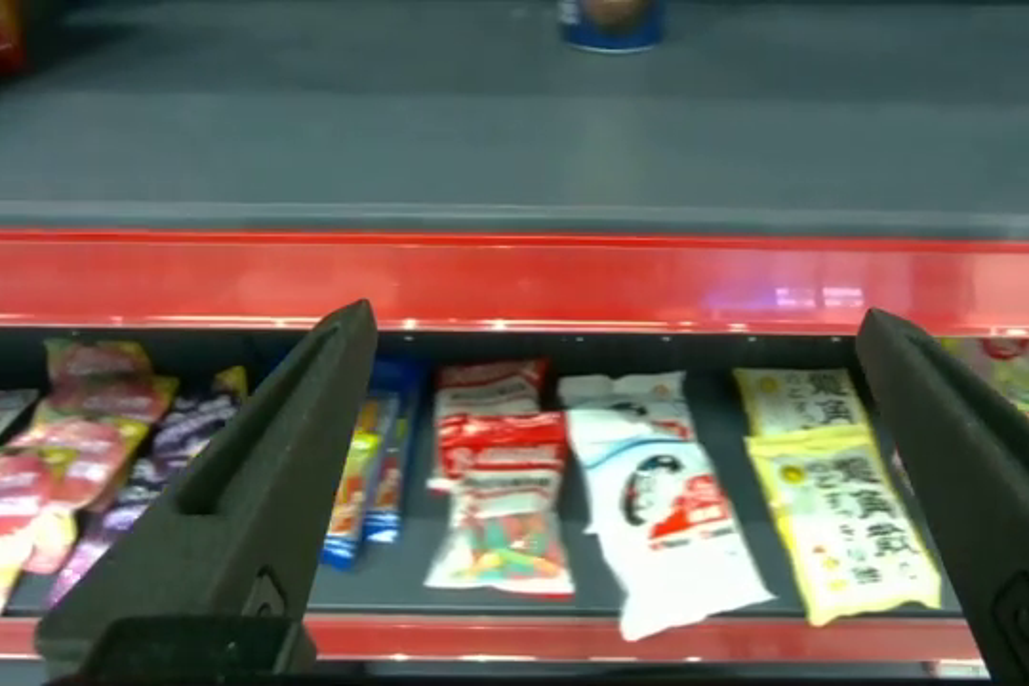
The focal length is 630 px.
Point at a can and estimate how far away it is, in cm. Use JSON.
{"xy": [624, 29], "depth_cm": 36.0}
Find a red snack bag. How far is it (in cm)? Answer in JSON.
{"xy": [0, 31], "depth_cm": 33.4}
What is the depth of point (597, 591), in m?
0.53
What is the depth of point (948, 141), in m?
0.29
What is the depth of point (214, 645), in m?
0.06
